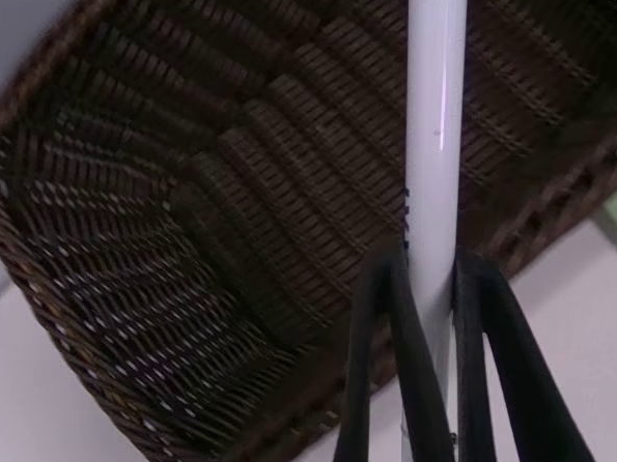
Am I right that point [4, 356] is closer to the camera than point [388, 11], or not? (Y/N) N
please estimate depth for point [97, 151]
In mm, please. 344 millimetres, roughly.
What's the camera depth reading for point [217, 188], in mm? Around 373 millimetres.
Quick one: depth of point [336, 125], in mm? Maybe 350 millimetres.
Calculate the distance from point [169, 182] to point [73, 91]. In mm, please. About 82 millimetres, straight-line.
